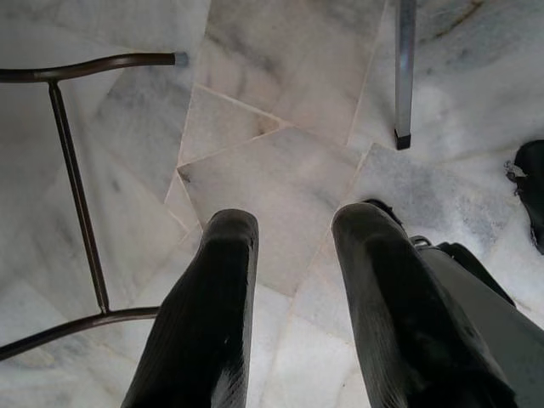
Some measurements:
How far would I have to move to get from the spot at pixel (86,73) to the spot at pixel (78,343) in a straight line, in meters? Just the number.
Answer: 0.606
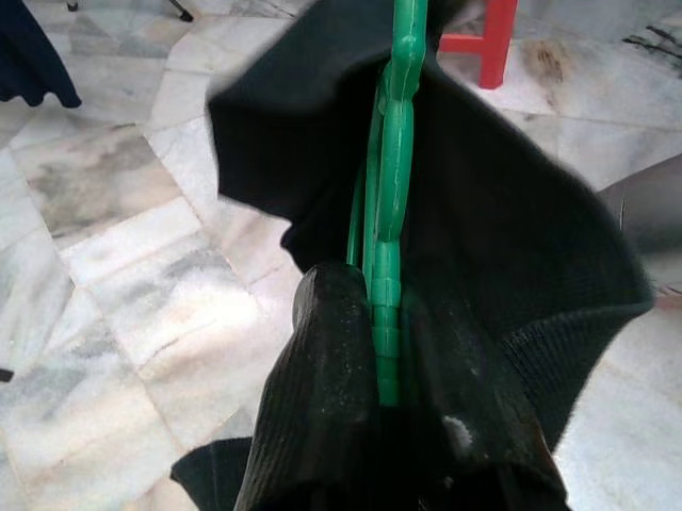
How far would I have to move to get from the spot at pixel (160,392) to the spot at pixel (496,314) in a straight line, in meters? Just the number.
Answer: 0.907
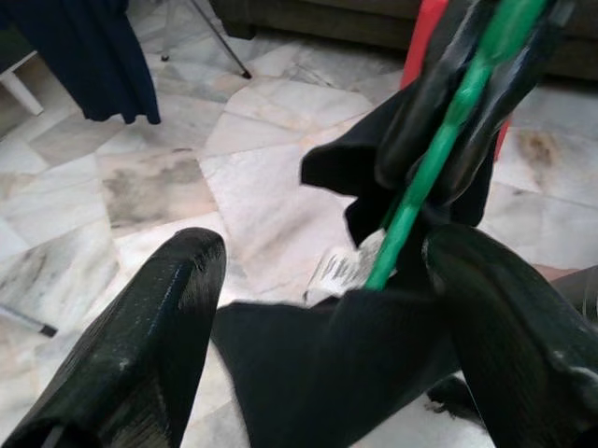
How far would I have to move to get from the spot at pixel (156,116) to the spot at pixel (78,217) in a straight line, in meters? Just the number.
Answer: 0.387
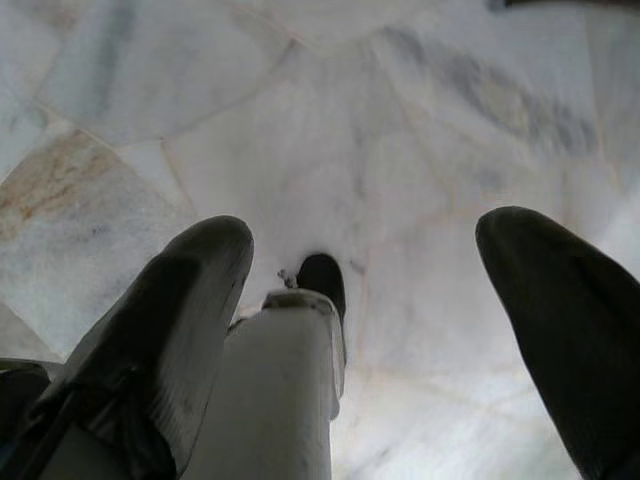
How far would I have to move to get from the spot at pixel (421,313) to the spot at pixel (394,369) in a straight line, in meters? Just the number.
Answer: 0.102
